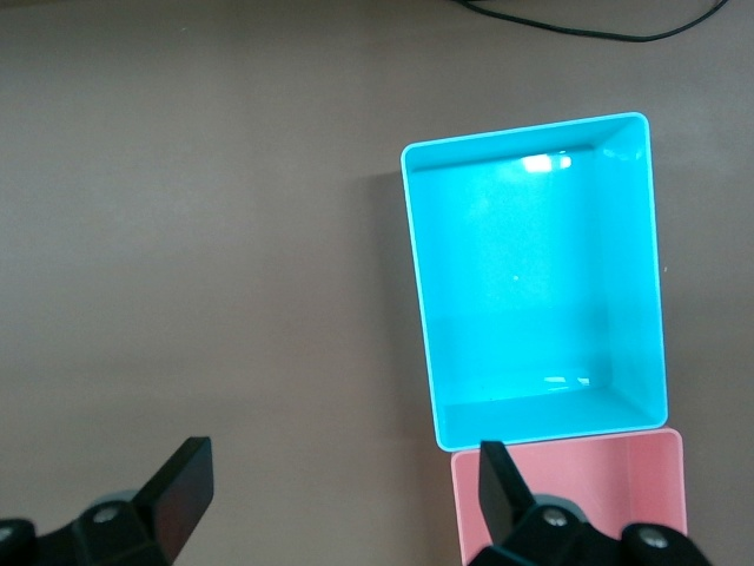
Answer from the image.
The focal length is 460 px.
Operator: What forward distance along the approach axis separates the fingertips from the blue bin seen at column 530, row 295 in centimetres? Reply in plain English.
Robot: Roughly 39.9cm ahead of the tips.
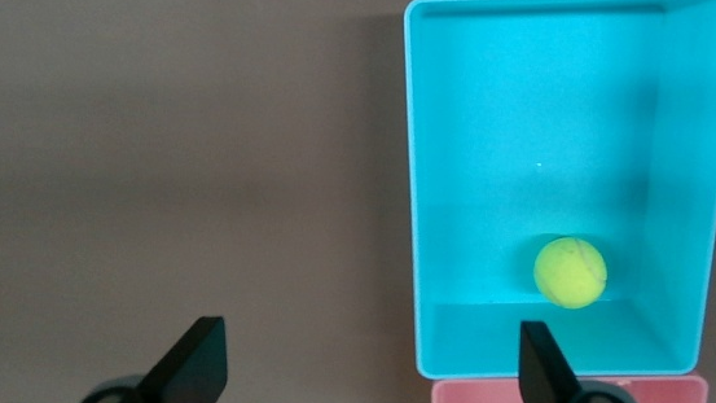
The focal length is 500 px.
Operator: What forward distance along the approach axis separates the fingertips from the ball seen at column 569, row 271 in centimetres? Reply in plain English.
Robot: Roughly 28.3cm ahead of the tips.
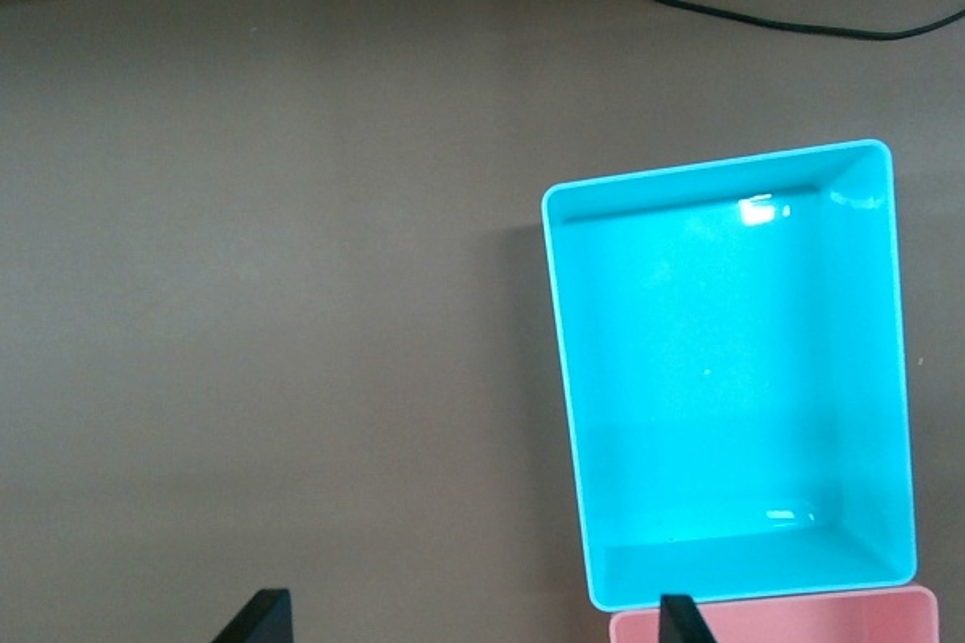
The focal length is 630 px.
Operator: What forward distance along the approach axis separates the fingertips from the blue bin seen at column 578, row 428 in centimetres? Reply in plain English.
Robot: Roughly 33.0cm ahead of the tips.
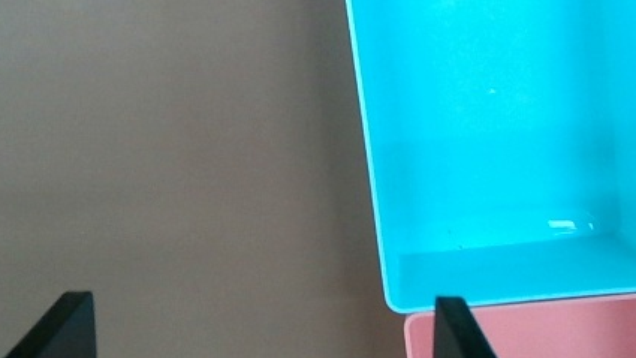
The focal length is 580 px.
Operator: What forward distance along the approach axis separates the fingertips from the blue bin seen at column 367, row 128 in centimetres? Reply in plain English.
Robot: Roughly 30.0cm ahead of the tips.
